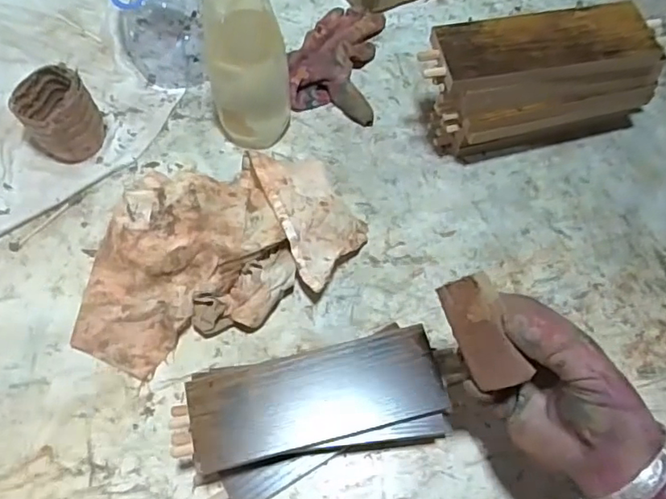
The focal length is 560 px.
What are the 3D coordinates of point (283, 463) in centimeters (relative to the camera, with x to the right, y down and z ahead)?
(-3.9, 16.6, 43.4)

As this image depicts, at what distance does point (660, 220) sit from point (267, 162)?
14.98 inches

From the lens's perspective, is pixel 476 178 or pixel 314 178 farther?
pixel 476 178

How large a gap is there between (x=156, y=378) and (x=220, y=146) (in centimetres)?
24.6

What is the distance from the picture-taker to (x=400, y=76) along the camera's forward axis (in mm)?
628

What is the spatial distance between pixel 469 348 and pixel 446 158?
279mm

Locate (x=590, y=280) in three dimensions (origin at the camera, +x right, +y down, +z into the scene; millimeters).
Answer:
(231, 28, 507)

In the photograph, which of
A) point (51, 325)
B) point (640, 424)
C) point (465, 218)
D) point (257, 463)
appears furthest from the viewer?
point (465, 218)

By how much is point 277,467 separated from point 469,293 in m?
0.213

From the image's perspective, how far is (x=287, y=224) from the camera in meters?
0.485

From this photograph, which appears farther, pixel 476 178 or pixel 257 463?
pixel 476 178

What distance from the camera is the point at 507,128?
0.523 meters

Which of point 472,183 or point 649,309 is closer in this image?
point 649,309

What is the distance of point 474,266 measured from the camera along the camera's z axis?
520 millimetres

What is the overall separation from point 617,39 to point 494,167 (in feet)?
0.505

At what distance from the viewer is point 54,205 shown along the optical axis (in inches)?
21.21

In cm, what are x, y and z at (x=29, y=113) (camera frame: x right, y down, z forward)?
(-29.8, -13.4, 53.7)

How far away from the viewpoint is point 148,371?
469mm

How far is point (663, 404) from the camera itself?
46.7cm

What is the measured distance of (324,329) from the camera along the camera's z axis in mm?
492

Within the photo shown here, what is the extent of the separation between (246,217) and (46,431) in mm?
240

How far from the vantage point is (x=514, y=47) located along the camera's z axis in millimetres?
482

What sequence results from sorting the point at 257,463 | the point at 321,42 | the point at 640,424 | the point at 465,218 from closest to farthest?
the point at 640,424 → the point at 257,463 → the point at 465,218 → the point at 321,42
